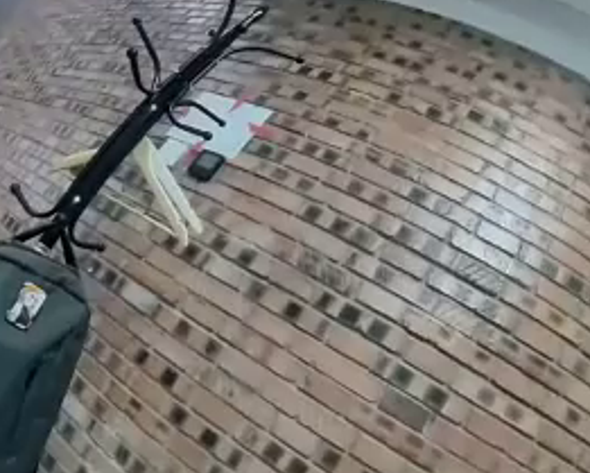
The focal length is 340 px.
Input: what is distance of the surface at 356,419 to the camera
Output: Roughly 64.1 centimetres from the viewpoint.
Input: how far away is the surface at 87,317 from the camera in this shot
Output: It's roughly 56.9 centimetres from the lens.
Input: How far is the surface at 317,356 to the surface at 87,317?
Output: About 48.1 centimetres apart.
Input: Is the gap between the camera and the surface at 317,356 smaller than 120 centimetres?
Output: yes
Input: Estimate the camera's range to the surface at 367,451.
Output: Roughly 60.2 centimetres.
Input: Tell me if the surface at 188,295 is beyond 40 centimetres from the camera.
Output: yes
